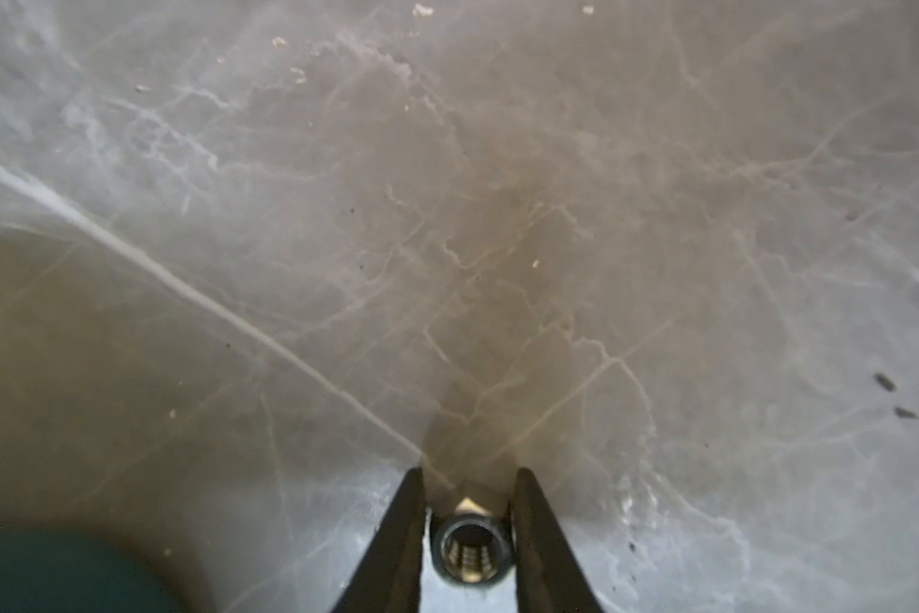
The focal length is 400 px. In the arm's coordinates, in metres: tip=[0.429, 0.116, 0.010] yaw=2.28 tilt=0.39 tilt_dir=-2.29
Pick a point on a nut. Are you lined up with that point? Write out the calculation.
Nut: at (469, 546)
Spot straight below the gripper: (461, 477)
Gap right in the image: about 0.002 m
Gap up in the image: about -0.014 m
Image right, in the arm's axes = (cos(yaw), sin(yaw)) = (cos(2.28), sin(2.28)) = (-0.651, 0.759)
Image up, in the arm's axes = (-sin(yaw), cos(yaw)) = (-0.759, -0.651)
Move = gap right * image right + gap up * image up = 0.002 * (-0.651, 0.759) + (-0.014) * (-0.759, -0.651) = (0.009, 0.011) m
Goal = tip + move = (0.429, 0.116) + (0.009, 0.011) = (0.438, 0.127) m
Length of the move = sqrt(0.009^2 + 0.011^2) = 0.014 m
Lined up (within 0.02 m)? 0.014 < 0.02, so yes
